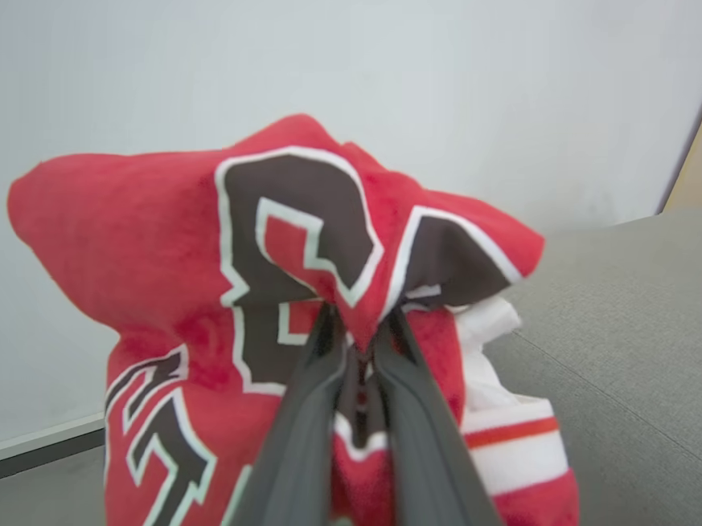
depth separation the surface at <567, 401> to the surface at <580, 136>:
21.4 inches
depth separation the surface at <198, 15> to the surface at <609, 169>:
24.7 inches
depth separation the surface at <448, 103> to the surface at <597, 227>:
19.3 inches
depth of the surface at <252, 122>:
22.6 inches
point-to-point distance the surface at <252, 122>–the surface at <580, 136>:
32.8 inches
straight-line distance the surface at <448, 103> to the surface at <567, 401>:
21.8 inches
